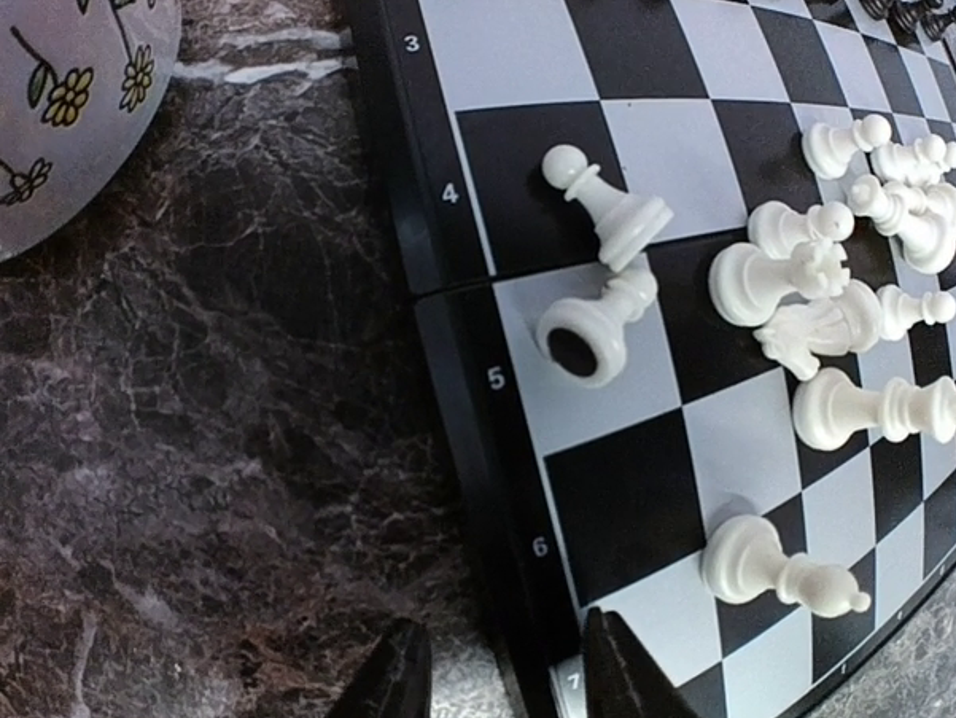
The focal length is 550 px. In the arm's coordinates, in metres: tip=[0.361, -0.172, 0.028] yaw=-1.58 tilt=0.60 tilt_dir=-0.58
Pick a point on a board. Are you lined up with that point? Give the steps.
Board: at (687, 85)
Going straight down, the gripper lands at: (506, 636)
Error right in the image ≈ 0.045 m
Error up in the image ≈ 0.115 m
Image right, in the arm's axes = (cos(yaw), sin(yaw)) = (cos(-1.58), sin(-1.58)) = (-0.009, -1.000)
Image up, in the arm's axes = (-sin(yaw), cos(yaw)) = (1.000, -0.009)
Move = error right × image right + error up × image up = 0.045 × (-0.009, -1.000) + 0.115 × (1.000, -0.009) = (0.115, -0.046) m
Goal = tip + move = (0.361, -0.172) + (0.115, -0.046) = (0.476, -0.218) m
Length of the move = √(0.115² + (-0.046)²) = 0.124 m
Lined up (within 0.02 m)? 0.124 ≥ 0.02, so no
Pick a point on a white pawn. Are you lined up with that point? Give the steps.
White pawn: at (581, 338)
Going straight down, the gripper lands at: (506, 636)
Error right in the image ≈ 0.009 m
Error up in the image ≈ 0.055 m
Image right, in the arm's axes = (cos(yaw), sin(yaw)) = (cos(-1.58), sin(-1.58)) = (-0.009, -1.000)
Image up, in the arm's axes = (-sin(yaw), cos(yaw)) = (1.000, -0.009)
Move = error right × image right + error up × image up = 0.009 × (-0.009, -1.000) + 0.055 × (1.000, -0.009) = (0.055, -0.009) m
Goal = tip + move = (0.361, -0.172) + (0.055, -0.009) = (0.416, -0.181) m
Length of the move = √(0.055² + (-0.009)²) = 0.056 m
Lined up (within 0.02 m)? 0.056 ≥ 0.02, so no
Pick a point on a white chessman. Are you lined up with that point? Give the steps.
White chessman: at (627, 218)
Going straight down, the gripper lands at: (506, 636)
Error right in the image ≈ 0.017 m
Error up in the image ≈ 0.075 m
Image right, in the arm's axes = (cos(yaw), sin(yaw)) = (cos(-1.58), sin(-1.58)) = (-0.009, -1.000)
Image up, in the arm's axes = (-sin(yaw), cos(yaw)) = (1.000, -0.009)
Move = error right × image right + error up × image up = 0.017 × (-0.009, -1.000) + 0.075 × (1.000, -0.009) = (0.075, -0.018) m
Goal = tip + move = (0.361, -0.172) + (0.075, -0.018) = (0.436, -0.190) m
Length of the move = √(0.075² + (-0.018)²) = 0.077 m
Lined up (within 0.02 m)? 0.077 ≥ 0.02, so no
